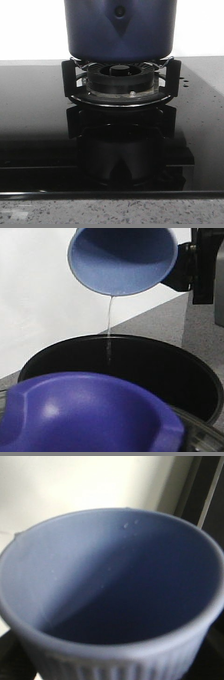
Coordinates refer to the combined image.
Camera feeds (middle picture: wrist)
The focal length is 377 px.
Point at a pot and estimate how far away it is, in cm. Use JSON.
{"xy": [139, 367], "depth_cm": 41.0}
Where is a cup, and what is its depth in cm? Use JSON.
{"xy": [123, 239], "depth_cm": 33.9}
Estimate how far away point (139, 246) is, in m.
0.336
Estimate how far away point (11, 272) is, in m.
0.512
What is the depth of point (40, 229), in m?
0.520
